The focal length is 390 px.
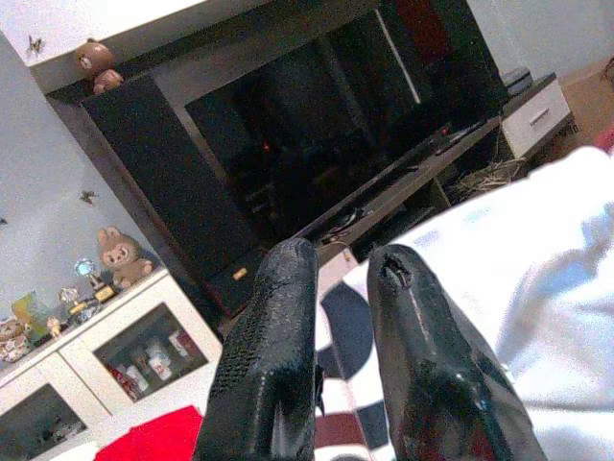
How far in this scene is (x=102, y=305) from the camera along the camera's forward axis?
1.234 m

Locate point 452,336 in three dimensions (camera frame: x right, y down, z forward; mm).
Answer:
(24, 17, 65)

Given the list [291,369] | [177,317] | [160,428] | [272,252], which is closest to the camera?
[291,369]

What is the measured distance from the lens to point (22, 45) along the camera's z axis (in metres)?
1.099

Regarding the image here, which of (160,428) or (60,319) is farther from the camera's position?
(60,319)

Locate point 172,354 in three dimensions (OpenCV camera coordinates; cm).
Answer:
(-43.0, 39.1, 123.2)

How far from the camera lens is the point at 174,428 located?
60.2 centimetres

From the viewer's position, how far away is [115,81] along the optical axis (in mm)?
1229

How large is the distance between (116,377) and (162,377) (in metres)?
0.137

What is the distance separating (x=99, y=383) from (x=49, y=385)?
119mm

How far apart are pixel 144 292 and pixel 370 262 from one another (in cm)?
117.6

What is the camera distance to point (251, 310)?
0.231 feet

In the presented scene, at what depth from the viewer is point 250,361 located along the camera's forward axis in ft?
0.197

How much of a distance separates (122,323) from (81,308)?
281 millimetres

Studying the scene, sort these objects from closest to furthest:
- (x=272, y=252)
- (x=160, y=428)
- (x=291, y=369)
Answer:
(x=291, y=369), (x=272, y=252), (x=160, y=428)

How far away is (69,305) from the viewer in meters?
1.289

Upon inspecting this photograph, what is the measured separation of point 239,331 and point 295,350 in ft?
0.036

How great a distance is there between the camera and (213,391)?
6.0 centimetres

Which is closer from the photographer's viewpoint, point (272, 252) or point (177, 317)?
point (272, 252)

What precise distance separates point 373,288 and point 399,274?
1.0cm

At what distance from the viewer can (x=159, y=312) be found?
3.862ft

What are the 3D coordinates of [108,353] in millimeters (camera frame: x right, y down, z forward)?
(-584, 359, 1138)
